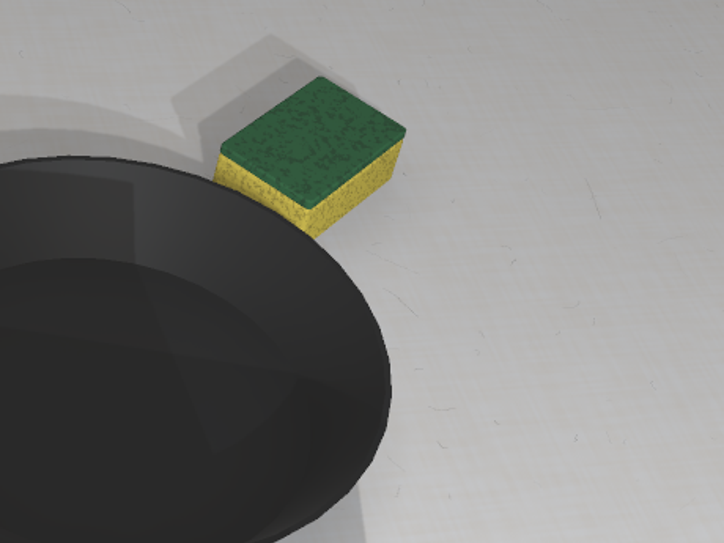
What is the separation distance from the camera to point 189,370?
2.852 feet

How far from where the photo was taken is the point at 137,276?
0.906 m

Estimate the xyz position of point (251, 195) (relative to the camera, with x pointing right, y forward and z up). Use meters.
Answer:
(-0.055, 0.946, 0.037)

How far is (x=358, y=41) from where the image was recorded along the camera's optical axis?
1.093 metres

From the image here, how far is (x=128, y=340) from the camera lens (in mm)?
874

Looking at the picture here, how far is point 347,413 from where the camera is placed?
2.773ft

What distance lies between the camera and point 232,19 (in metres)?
1.080

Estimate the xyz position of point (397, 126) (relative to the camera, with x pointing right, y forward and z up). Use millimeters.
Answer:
(18, 985, 75)

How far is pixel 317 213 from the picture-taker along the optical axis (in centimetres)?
94.0

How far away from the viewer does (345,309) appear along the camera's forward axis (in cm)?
87.4
